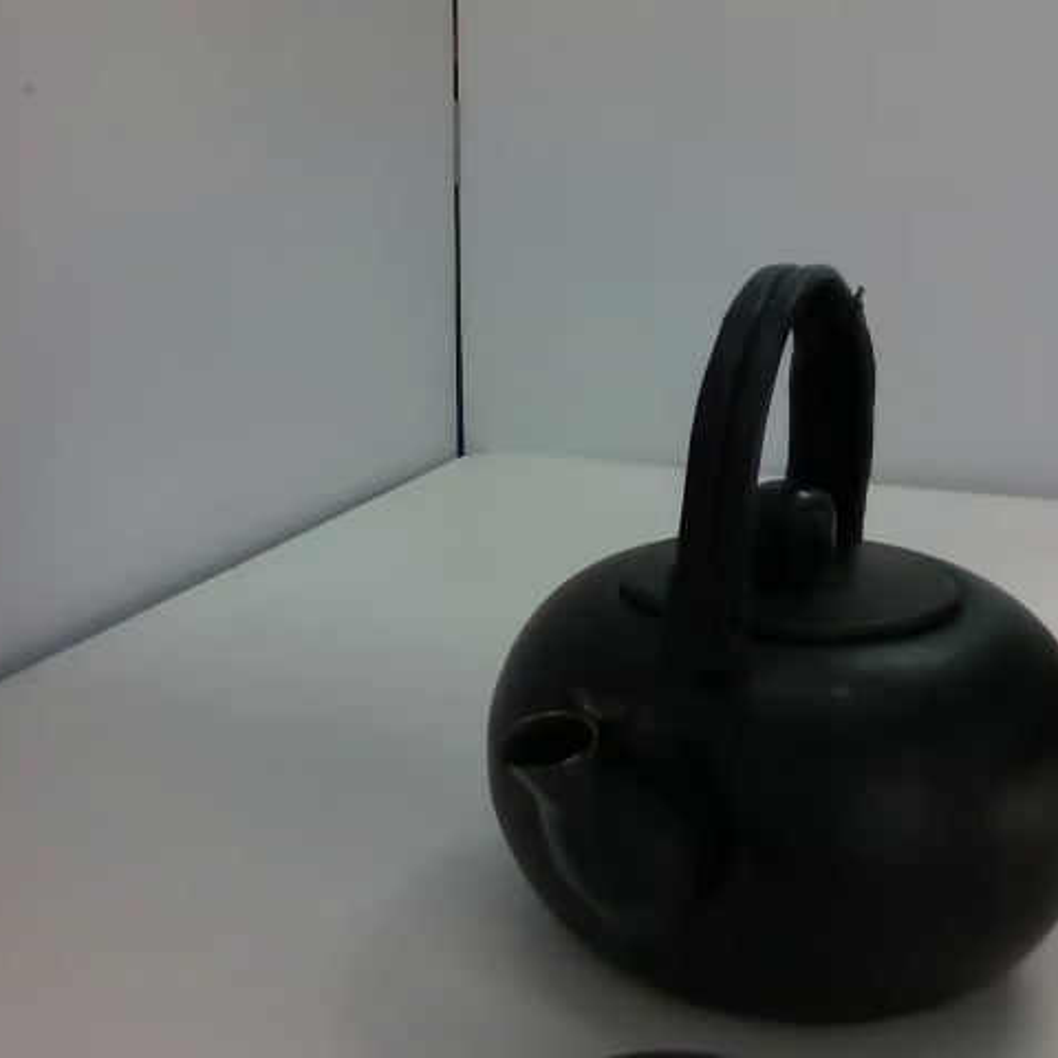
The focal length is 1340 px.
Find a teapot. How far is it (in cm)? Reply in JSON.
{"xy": [814, 818], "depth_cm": 26.3}
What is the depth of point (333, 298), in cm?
68.5
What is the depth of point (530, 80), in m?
0.744
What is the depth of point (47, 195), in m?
0.510
